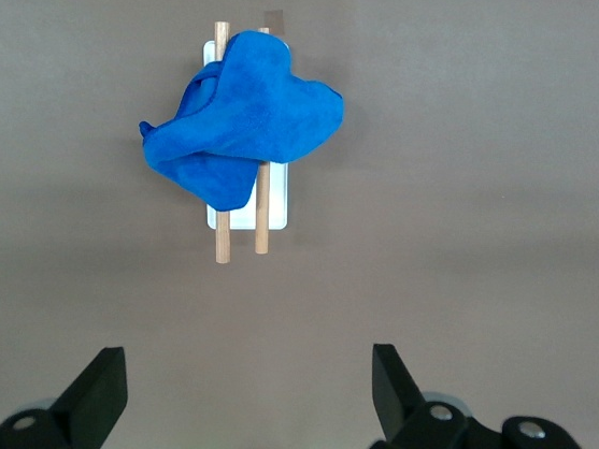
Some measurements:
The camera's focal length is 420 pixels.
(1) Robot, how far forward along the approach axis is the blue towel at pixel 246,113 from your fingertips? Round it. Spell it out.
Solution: Twenty centimetres
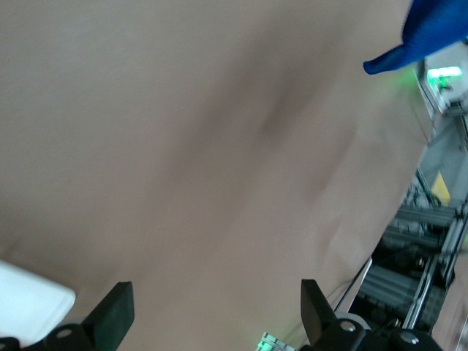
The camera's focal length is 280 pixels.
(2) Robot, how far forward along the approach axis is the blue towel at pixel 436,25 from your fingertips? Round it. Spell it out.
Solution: Fifteen centimetres
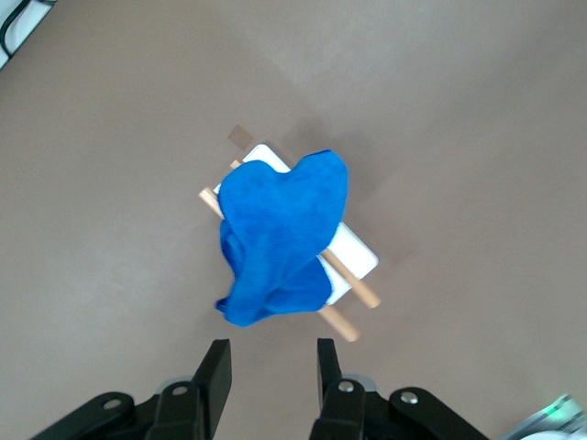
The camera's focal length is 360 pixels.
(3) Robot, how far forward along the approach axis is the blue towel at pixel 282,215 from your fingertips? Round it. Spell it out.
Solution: Seventeen centimetres
